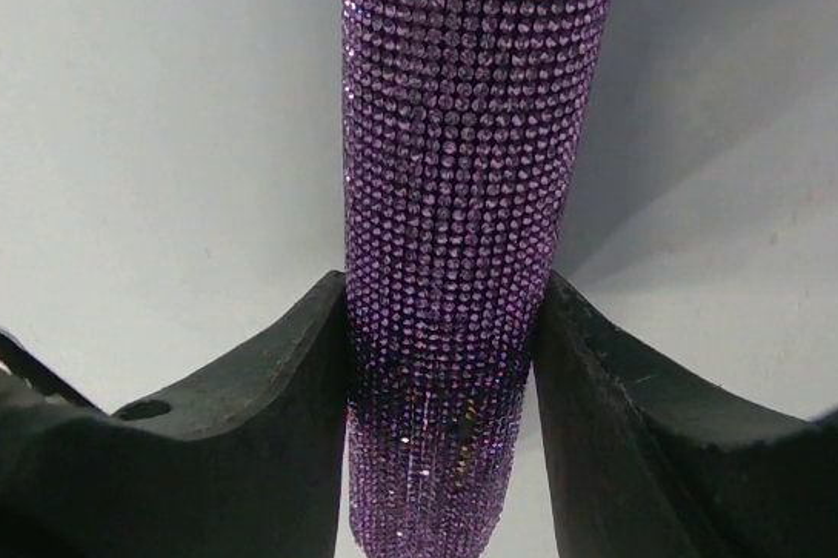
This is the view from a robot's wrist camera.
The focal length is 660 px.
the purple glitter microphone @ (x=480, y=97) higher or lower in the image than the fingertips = higher
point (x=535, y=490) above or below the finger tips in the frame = below
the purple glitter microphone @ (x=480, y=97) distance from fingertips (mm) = 68
